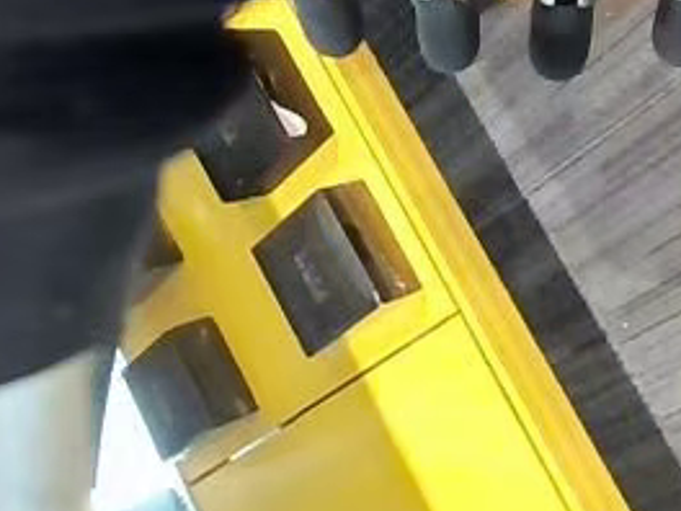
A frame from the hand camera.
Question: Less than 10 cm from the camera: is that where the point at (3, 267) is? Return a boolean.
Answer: True

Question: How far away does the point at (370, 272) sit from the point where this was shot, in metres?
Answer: 0.622 m

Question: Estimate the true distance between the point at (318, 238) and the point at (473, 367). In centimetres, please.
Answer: 15.8 cm

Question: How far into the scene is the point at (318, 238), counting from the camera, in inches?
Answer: 25.2 in

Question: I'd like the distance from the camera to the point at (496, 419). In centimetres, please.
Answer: 64.1 cm

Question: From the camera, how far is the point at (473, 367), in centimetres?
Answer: 64.4 cm

